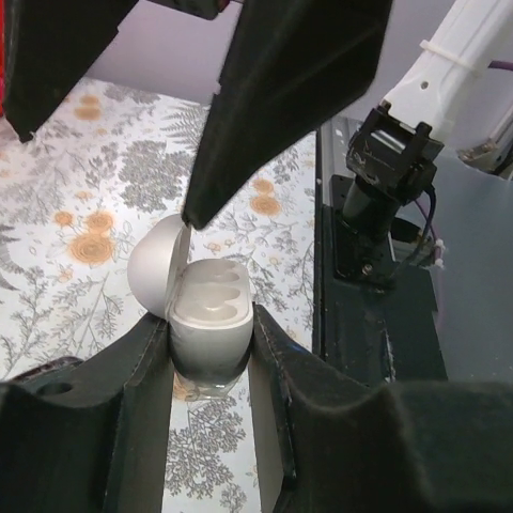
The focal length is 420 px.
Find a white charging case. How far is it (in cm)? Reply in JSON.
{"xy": [201, 296], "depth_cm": 12.3}
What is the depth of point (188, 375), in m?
0.118
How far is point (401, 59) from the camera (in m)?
0.653
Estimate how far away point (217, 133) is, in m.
0.111
